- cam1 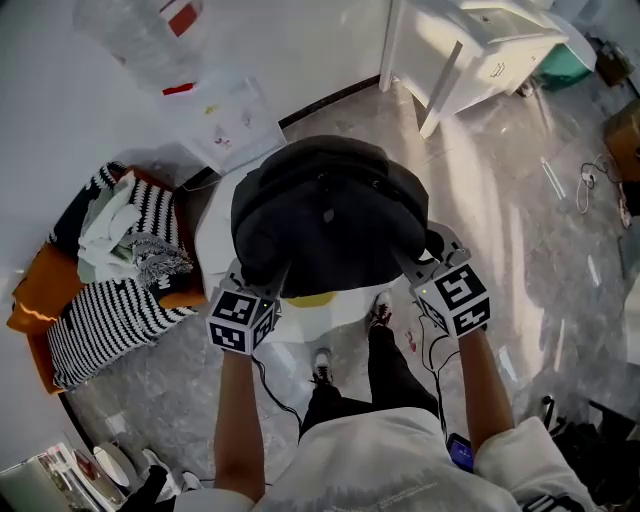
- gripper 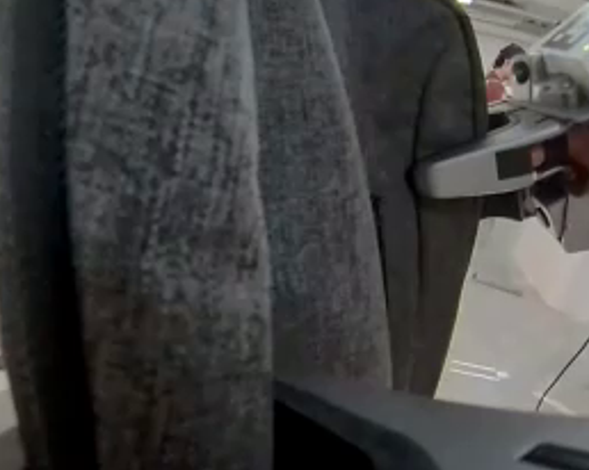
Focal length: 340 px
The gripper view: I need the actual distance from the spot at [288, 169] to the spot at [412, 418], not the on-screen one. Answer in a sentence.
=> The vector from the spot at [288, 169] to the spot at [412, 418] has a length of 8.4 cm.
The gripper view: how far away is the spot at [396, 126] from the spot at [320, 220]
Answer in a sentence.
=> Measured in 3D, the distance from the spot at [320, 220] to the spot at [396, 126] is 10.1 cm.
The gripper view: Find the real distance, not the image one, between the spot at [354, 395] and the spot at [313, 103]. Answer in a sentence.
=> The straight-line distance between the spot at [354, 395] and the spot at [313, 103] is 9.5 cm.
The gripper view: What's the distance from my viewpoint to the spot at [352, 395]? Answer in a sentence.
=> From where the picture was taken, the spot at [352, 395] is about 8.4 cm away.
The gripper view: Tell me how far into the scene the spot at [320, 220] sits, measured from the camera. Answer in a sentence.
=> The distance from the camera to the spot at [320, 220] comes out to 13.0 cm.
